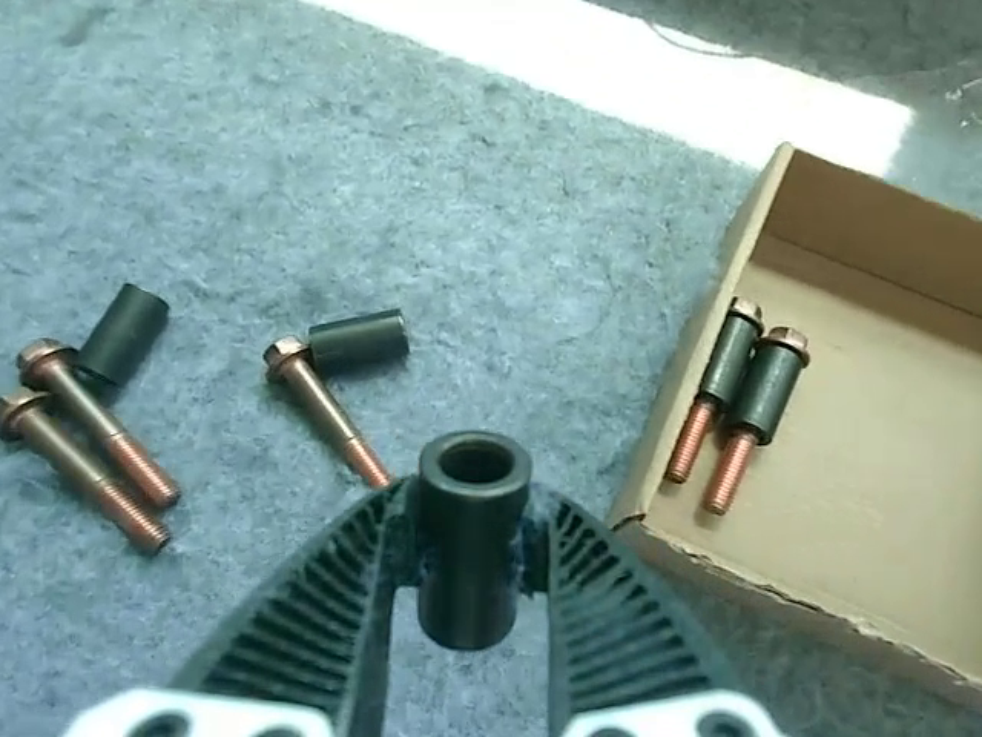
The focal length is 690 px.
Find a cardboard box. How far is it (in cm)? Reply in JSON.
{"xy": [883, 231], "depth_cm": 26.7}
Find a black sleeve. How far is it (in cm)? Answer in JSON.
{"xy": [473, 555], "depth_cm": 11.3}
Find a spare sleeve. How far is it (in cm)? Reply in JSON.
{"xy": [125, 332], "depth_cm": 24.6}
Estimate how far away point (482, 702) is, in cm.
22.1
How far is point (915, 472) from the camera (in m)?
0.259
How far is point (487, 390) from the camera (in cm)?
26.1
